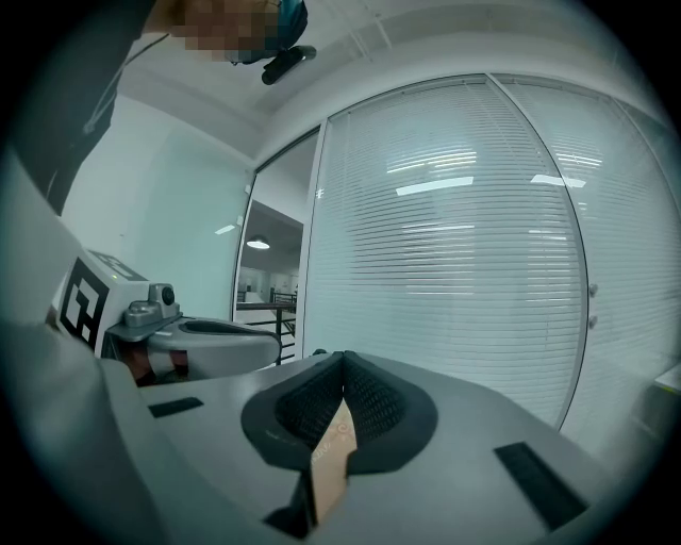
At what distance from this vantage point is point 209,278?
1.066 meters

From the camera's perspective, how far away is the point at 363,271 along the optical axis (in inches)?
23.70

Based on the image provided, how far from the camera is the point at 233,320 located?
1.208 metres

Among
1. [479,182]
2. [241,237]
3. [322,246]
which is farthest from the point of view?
[241,237]

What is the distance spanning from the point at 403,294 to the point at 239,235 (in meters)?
1.407

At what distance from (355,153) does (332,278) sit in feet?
2.097

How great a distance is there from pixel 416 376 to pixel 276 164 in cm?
176.8

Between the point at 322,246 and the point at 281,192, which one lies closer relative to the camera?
the point at 322,246

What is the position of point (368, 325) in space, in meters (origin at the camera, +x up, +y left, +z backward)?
(-0.195, -0.097, -0.557)

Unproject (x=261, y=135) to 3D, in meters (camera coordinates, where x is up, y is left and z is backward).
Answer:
(1.566, 0.931, -1.419)

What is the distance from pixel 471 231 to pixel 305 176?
5.649ft

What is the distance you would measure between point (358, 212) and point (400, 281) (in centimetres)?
33.8

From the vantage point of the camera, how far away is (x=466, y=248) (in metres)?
0.424

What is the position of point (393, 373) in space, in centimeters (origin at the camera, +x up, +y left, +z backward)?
(-5.4, -2.7, -7.5)

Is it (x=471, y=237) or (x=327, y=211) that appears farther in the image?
(x=327, y=211)

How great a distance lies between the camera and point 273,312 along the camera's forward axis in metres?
1.881

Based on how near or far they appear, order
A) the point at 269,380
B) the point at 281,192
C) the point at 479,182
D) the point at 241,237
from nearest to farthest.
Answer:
1. the point at 269,380
2. the point at 479,182
3. the point at 241,237
4. the point at 281,192

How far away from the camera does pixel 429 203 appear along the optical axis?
503 millimetres

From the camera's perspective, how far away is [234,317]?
48.06 inches

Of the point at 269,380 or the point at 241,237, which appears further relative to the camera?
the point at 241,237

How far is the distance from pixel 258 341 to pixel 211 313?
139.0 centimetres

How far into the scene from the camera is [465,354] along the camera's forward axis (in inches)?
14.85

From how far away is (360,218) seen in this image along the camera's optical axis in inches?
25.35
